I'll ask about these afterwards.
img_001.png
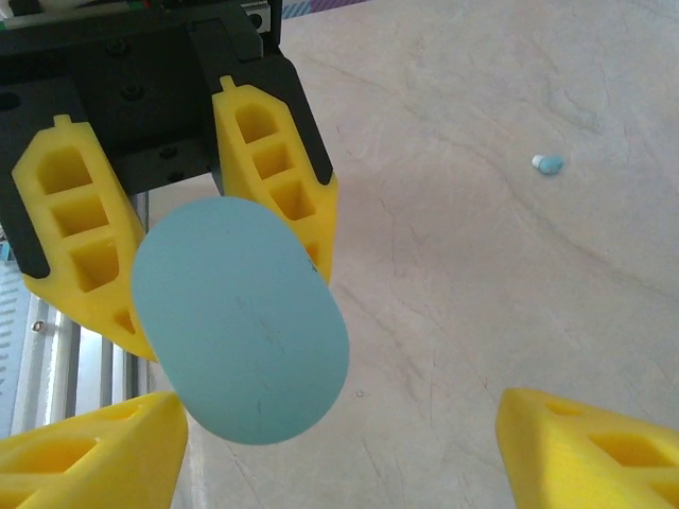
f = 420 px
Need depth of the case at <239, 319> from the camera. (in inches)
3.5 inches
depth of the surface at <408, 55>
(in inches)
20.2 inches
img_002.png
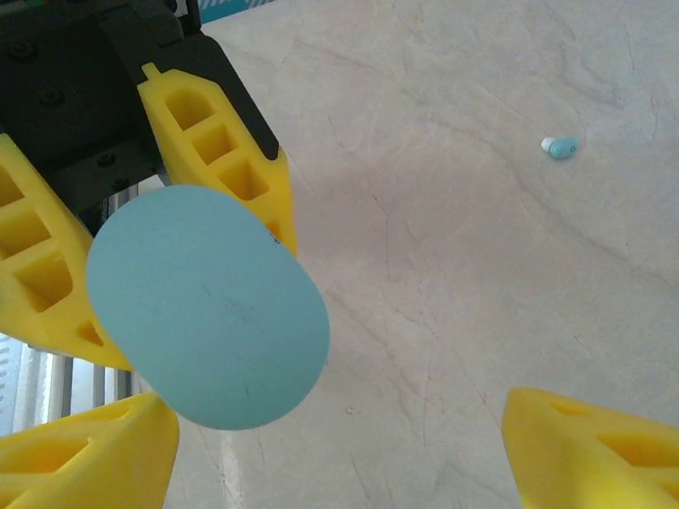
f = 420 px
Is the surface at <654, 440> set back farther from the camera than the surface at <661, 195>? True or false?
false
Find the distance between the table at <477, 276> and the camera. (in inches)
12.9 inches
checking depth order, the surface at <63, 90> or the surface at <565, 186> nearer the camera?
the surface at <63, 90>
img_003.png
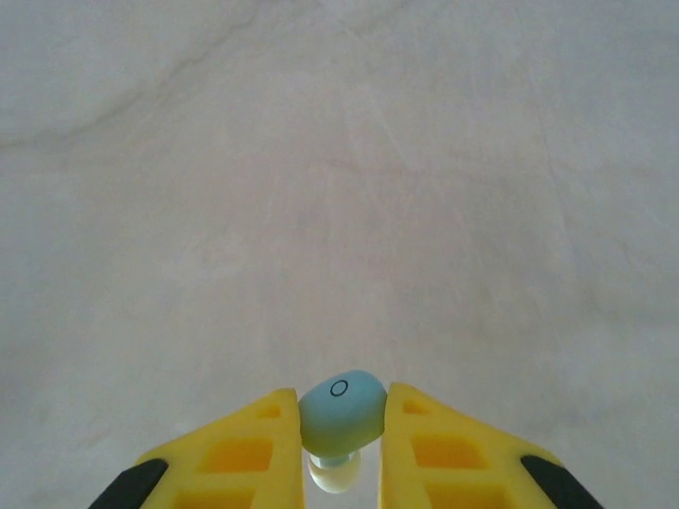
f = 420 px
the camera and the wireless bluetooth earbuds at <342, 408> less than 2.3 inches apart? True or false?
false
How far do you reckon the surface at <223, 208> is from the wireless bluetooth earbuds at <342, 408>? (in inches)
4.1 inches
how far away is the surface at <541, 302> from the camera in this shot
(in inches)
5.0 inches
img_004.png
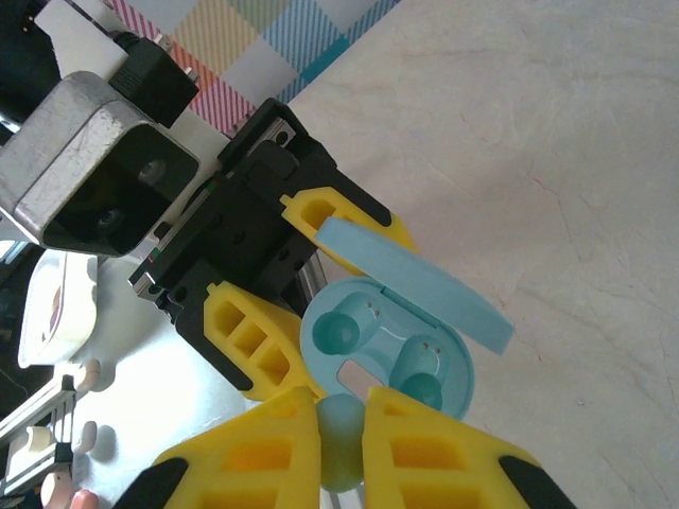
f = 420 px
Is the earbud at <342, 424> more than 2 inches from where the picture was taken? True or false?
true
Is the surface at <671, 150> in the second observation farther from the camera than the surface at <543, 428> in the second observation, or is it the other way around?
the surface at <671, 150> in the second observation
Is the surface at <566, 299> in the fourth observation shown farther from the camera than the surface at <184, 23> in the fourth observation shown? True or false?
false
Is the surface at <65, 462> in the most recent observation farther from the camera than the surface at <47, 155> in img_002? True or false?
true
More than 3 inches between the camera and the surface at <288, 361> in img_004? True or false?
true
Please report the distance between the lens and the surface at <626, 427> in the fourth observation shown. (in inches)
10.7 inches
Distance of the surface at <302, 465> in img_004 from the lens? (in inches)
2.4 inches
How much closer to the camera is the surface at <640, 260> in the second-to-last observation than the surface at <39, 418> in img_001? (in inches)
8.1 inches
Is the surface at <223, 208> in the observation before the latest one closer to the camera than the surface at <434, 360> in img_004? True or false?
false
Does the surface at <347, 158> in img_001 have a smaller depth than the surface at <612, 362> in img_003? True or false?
false
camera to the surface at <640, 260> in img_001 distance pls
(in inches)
13.7 inches
